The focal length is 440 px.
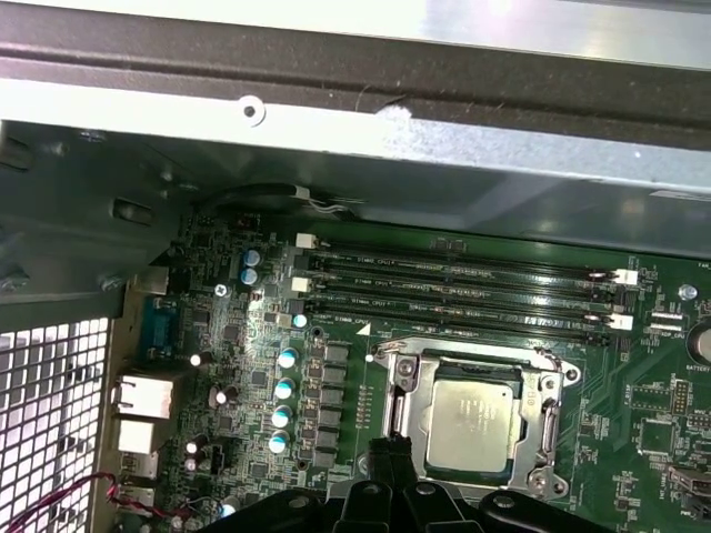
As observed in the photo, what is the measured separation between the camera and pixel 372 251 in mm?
217

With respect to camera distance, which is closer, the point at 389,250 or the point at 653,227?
the point at 653,227

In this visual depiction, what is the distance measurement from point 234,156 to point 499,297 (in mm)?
144

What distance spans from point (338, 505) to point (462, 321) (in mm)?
127

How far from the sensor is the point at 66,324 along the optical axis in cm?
15.7

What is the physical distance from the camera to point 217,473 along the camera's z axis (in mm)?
208

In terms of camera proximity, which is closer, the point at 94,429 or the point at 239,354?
the point at 94,429

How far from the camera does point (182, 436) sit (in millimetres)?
218

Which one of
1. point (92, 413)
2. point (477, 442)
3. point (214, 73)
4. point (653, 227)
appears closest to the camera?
point (214, 73)

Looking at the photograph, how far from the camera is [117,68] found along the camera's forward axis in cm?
7.0

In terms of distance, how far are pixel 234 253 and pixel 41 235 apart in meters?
0.113

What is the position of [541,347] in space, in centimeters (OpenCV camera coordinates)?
(9.2, 3.6, 21.4)

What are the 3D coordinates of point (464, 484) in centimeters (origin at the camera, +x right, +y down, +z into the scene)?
(5.4, 10.2, 21.1)

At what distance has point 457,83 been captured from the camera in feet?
0.221

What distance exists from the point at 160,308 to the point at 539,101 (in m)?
0.198

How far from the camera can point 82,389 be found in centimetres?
17.0

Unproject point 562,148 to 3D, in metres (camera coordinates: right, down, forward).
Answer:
(0.033, -0.020, 0.069)

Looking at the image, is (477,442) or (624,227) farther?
(477,442)

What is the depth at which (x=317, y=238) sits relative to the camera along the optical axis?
205 mm

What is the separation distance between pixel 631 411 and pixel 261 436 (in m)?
0.183

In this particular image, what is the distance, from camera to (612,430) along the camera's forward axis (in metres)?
0.214

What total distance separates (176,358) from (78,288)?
88 millimetres

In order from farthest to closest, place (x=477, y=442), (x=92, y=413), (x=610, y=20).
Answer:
(x=610, y=20)
(x=477, y=442)
(x=92, y=413)
